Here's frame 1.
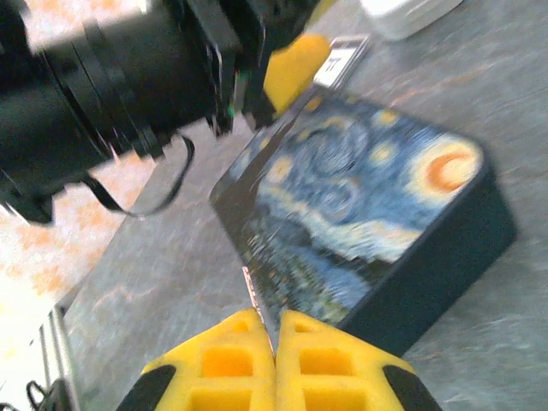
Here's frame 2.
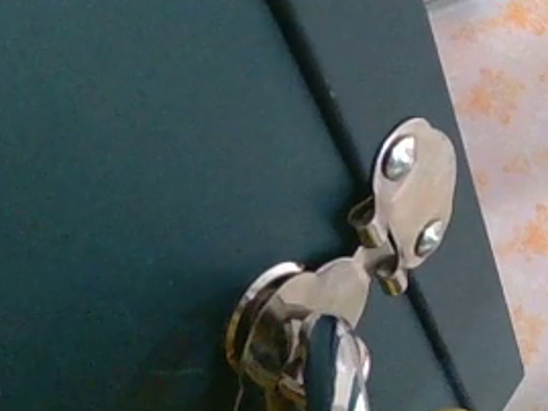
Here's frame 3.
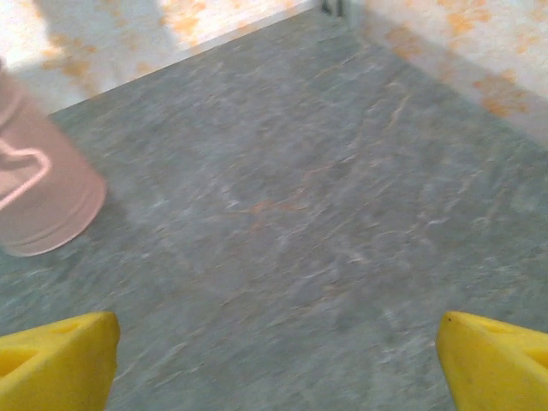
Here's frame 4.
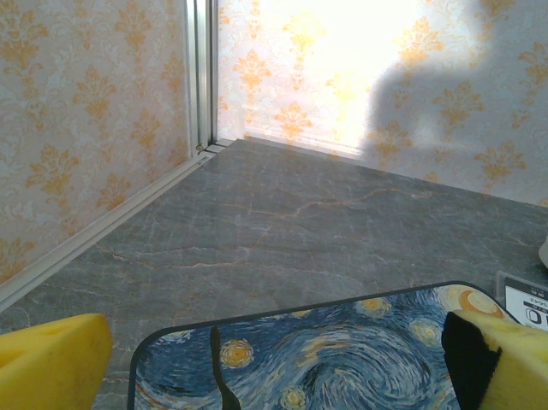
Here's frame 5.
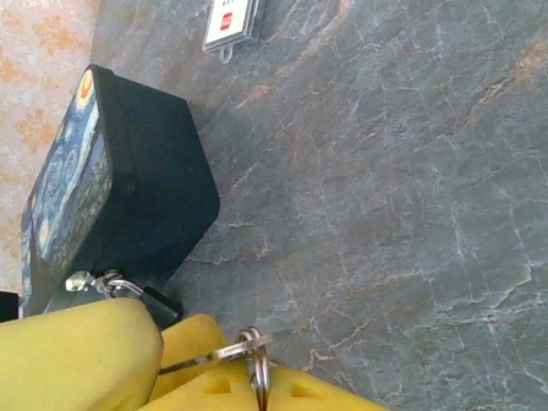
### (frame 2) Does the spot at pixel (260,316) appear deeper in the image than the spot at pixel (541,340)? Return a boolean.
False

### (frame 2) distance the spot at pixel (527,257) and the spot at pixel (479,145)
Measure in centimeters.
About 11.4 centimeters.

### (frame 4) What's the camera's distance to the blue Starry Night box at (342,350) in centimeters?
About 13.7 centimeters.

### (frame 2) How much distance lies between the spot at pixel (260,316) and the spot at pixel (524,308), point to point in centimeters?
About 62.6 centimeters.

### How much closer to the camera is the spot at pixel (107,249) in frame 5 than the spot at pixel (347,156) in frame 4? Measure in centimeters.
21.0 centimeters.

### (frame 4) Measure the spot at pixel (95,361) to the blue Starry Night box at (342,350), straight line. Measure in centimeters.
About 9.2 centimeters.

